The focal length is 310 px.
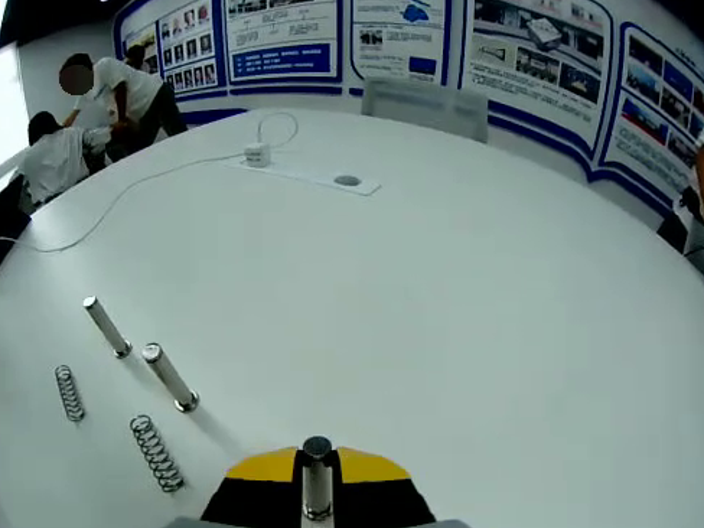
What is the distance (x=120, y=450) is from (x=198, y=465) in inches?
2.34

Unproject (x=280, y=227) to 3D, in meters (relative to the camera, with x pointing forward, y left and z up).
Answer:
(0.334, 0.079, 0.042)

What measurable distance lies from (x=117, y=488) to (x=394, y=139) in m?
0.78

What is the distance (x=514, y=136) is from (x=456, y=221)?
69.61 inches

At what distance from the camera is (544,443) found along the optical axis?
0.15 meters

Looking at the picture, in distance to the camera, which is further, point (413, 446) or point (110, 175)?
point (110, 175)

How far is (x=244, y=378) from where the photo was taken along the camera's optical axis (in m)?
0.18

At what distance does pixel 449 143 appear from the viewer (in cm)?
73.7

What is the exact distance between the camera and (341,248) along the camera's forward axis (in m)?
0.31

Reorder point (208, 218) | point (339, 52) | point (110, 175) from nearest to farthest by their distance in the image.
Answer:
1. point (208, 218)
2. point (110, 175)
3. point (339, 52)

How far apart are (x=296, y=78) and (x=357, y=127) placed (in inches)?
70.53

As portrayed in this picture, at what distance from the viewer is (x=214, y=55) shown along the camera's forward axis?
2233 millimetres

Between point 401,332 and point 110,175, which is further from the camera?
point 110,175

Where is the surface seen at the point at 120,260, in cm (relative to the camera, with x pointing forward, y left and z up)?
(27.7, 26.3, 1.4)

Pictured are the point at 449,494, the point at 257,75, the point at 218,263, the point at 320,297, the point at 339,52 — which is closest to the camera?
the point at 449,494

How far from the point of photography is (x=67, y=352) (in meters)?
0.17

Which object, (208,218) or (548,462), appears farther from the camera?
(208,218)

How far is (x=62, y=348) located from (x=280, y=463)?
0.846ft

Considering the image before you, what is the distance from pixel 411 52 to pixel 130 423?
7.199 feet

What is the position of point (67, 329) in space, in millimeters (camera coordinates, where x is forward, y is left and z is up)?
(192, 272, -52)

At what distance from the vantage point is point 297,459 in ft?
0.29

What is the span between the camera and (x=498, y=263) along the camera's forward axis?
31.1cm

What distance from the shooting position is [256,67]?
2.17m
